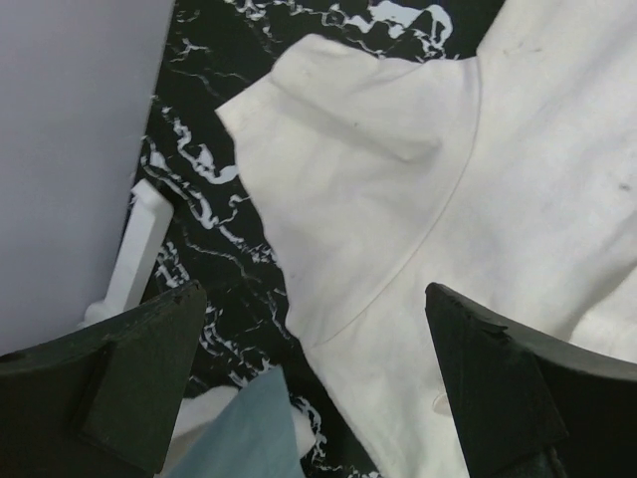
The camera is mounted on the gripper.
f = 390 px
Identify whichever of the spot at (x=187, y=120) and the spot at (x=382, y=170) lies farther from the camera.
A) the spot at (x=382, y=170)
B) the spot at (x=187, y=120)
B
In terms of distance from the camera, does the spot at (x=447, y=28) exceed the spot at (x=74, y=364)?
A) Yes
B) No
A
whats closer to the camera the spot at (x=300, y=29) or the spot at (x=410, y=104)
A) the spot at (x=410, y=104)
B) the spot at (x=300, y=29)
A
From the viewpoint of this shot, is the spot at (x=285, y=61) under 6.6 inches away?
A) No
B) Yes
A
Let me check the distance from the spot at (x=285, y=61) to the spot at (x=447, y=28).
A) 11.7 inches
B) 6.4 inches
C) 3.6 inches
C
